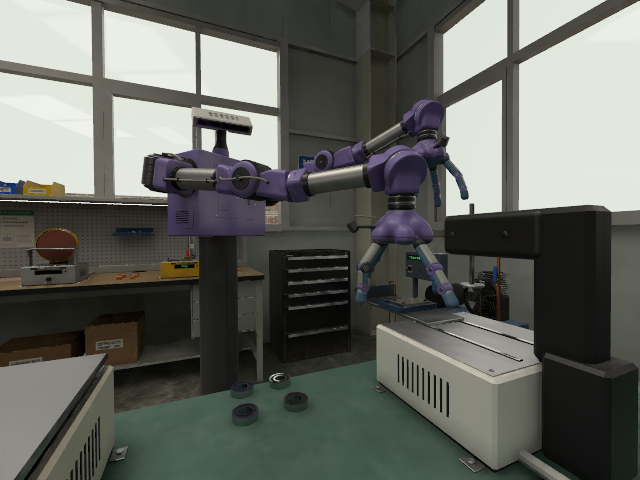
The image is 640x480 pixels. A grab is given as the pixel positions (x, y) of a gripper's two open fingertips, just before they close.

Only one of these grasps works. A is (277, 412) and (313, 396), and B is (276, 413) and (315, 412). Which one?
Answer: A

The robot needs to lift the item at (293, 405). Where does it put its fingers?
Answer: [[277, 405], [314, 403]]

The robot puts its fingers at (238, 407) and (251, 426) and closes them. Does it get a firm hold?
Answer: Yes

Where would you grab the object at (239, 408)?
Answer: [[224, 420], [265, 413]]

